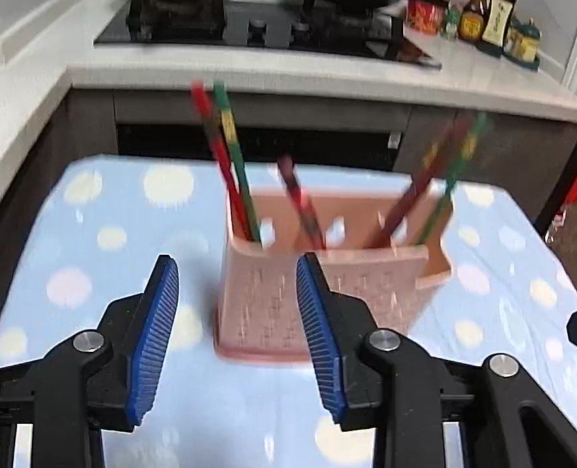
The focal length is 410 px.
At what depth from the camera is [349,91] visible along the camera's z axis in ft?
2.367

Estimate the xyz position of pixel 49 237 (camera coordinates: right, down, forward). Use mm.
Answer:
(-258, 13, 389)

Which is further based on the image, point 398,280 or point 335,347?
point 398,280

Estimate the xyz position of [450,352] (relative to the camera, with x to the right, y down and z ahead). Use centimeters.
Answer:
(16.6, 12.5, 38.3)

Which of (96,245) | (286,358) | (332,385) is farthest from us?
(96,245)

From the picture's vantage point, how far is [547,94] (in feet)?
2.900

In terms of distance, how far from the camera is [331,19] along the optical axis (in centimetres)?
90.5

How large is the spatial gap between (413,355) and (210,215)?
0.397 m

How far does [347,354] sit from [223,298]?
0.735 feet

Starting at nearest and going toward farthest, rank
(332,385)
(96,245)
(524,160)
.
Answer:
(332,385)
(96,245)
(524,160)

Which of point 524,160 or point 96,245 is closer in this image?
point 96,245

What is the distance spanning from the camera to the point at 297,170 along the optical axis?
1.704 ft

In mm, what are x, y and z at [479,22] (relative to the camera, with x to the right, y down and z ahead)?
(610, -605, 1023)

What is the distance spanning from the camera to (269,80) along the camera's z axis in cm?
67.7

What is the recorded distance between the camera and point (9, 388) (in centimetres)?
6.4

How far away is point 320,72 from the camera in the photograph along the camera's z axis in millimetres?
693

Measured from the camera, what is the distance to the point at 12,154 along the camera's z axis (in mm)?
410

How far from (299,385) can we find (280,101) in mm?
539

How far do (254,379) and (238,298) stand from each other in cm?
9.5

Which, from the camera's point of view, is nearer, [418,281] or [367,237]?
[418,281]

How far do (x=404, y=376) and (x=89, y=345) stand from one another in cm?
6.3

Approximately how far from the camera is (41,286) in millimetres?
345

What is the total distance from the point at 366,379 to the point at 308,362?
292 mm
